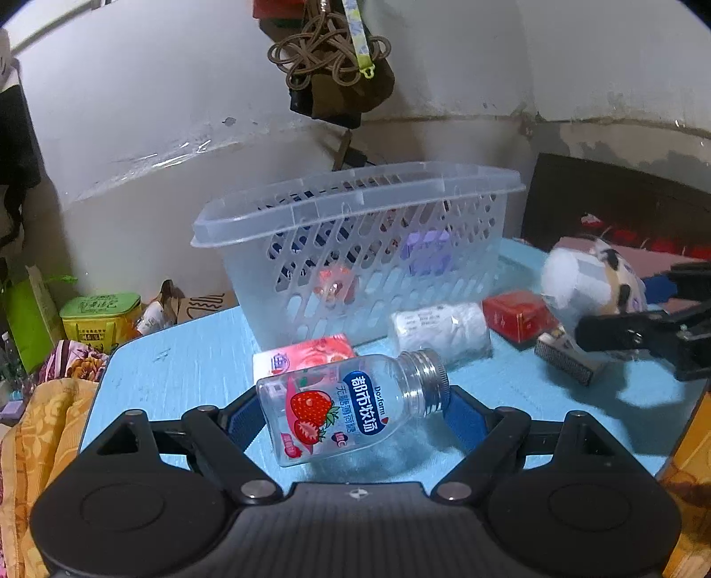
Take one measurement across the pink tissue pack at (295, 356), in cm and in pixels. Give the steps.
Physical size: about 7.1 cm
Endpoints: (252, 367), (350, 344)
Size in the image = sqrt((350 - 252)^2 + (367 - 344)^2) = 101 px
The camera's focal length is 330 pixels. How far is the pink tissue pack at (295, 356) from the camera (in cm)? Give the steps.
Distance = focal length * physical size / size in the image = 330 * 7.1 / 101 = 23.2 cm
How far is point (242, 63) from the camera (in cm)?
72.3
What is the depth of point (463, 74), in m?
0.916
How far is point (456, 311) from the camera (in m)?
0.228
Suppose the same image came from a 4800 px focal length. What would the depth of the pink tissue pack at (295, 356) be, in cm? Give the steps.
Distance = focal length * physical size / size in the image = 4800 * 7.1 / 101 = 337.4 cm
